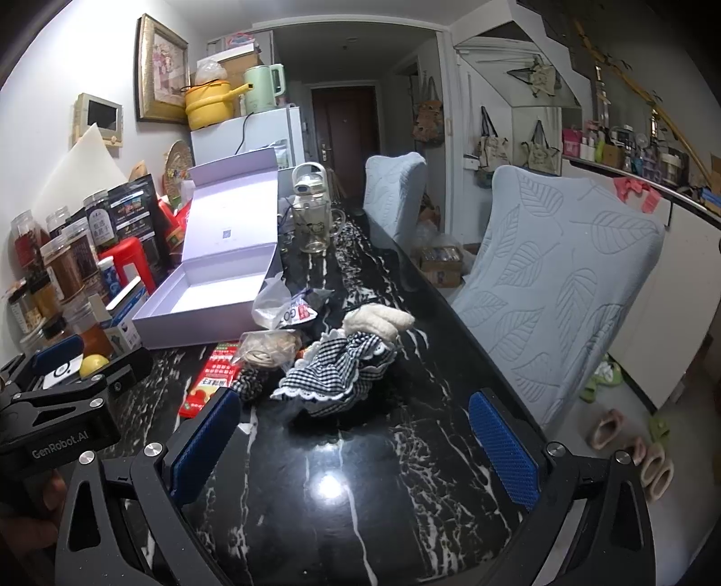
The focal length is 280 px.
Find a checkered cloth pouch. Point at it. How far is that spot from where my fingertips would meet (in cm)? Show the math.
Where the fingertips would meet: at (357, 384), depth ≈ 12.9 cm
Checkered cloth pouch: at (339, 377), depth ≈ 23.8 cm
Ahead = object depth − fingertip depth = 23.8 − 12.9 = 10.9 cm
Right of the fingertips ≈ -1.5 cm
Down from the fingertips ≈ 2.5 cm
Straight-line distance = √(ahead² + right² + down²) = √(10.9² + (-1.5)² + 2.5²) = 11.3 cm
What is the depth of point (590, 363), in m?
0.337
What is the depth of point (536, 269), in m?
0.469
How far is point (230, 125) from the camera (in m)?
0.939
